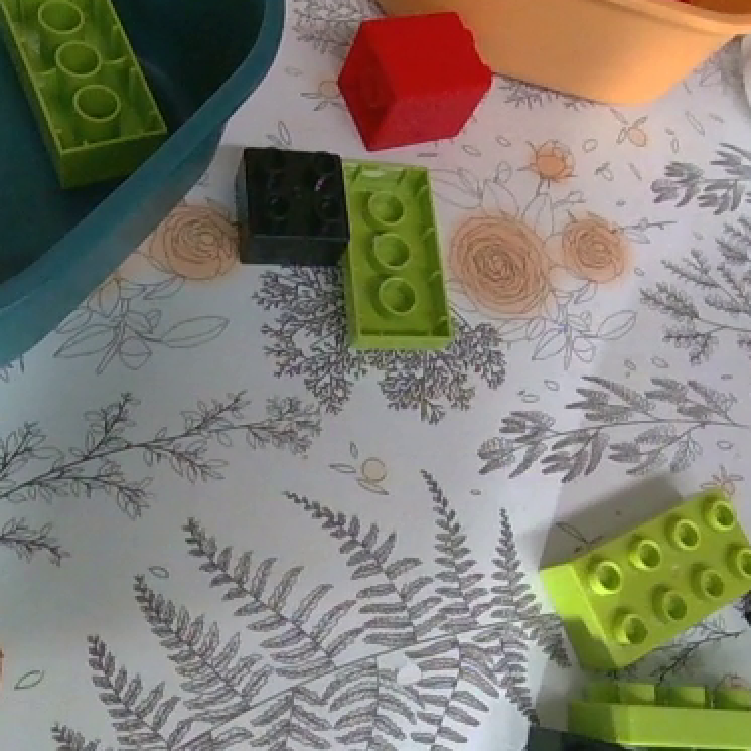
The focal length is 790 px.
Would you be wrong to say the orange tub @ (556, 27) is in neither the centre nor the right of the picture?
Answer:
yes
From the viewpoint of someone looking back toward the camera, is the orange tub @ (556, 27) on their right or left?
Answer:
left
